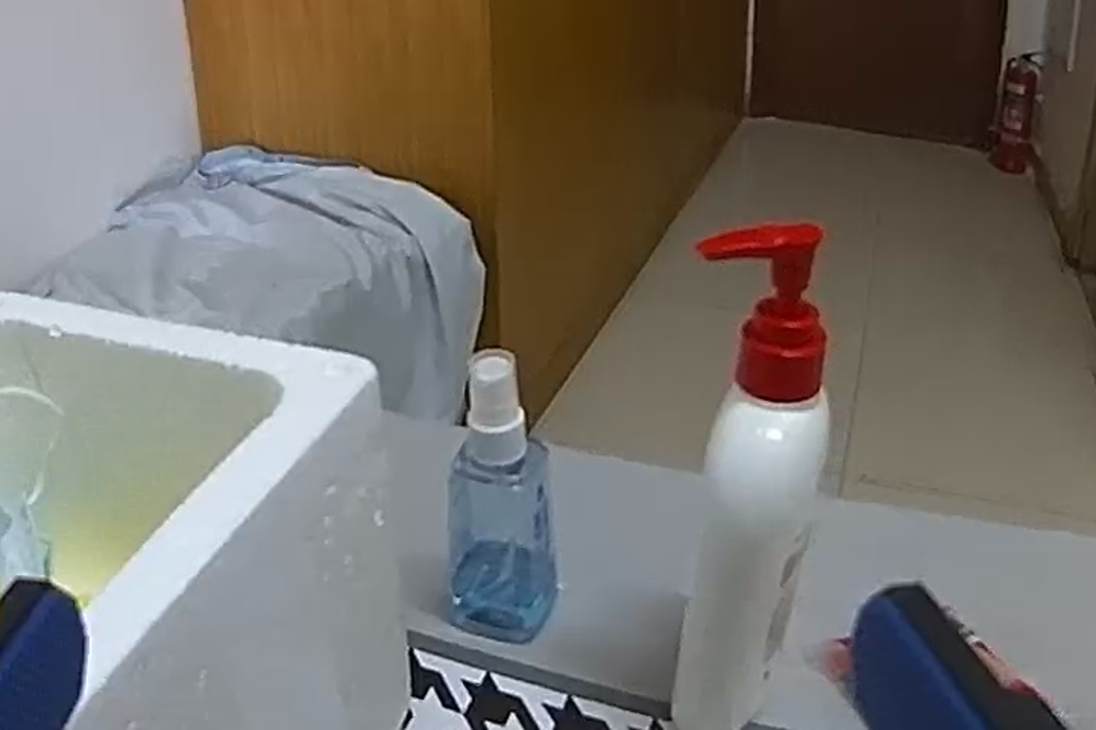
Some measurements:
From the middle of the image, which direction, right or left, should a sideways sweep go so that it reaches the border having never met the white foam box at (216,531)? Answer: right
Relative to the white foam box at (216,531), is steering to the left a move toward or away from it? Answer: toward
